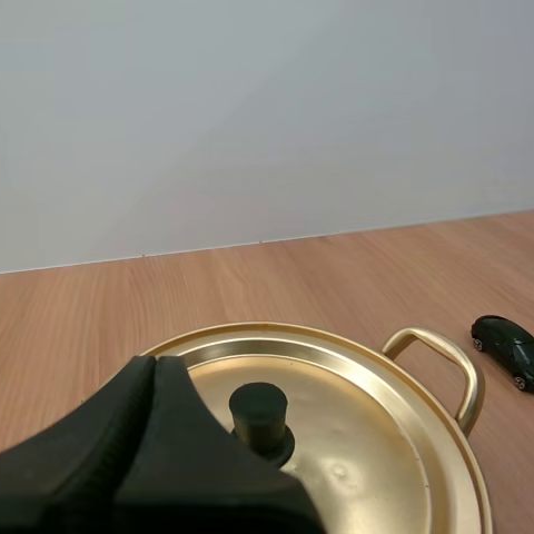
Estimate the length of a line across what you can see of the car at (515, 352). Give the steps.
Real span ≈ 2.9 cm
Opposite edges: (503, 366), (531, 336)
Span in the image = √((531 - 503)² + (366 - 336)²) = 41 px
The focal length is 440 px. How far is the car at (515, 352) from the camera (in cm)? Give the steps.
Distance = focal length × real span / span in the image = 440 × 2.9 / 41 = 31.1 cm
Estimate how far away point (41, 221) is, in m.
0.465
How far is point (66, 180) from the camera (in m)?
0.445
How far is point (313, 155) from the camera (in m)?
0.467
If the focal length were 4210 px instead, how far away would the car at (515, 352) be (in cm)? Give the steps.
Distance = focal length × real span / span in the image = 4210 × 2.9 / 41 = 297.8 cm
